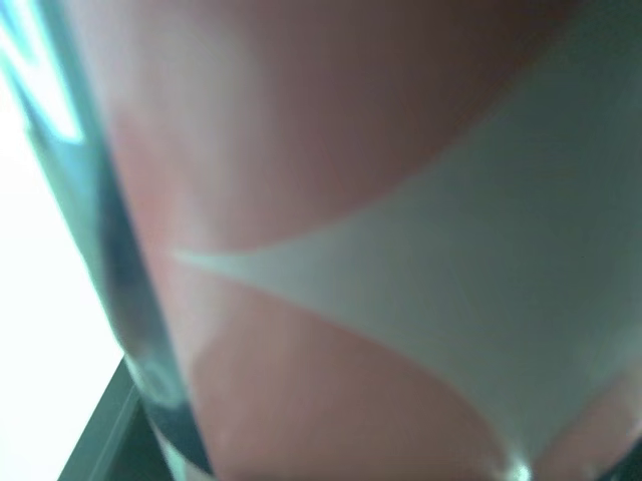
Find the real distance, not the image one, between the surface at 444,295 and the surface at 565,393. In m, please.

roughly 0.031m

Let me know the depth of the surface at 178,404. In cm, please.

roughly 6.0cm

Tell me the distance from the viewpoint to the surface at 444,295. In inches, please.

roughly 2.1in

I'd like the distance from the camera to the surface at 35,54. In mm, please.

roughly 52mm

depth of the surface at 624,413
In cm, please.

roughly 7.0cm

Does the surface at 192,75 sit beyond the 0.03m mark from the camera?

yep

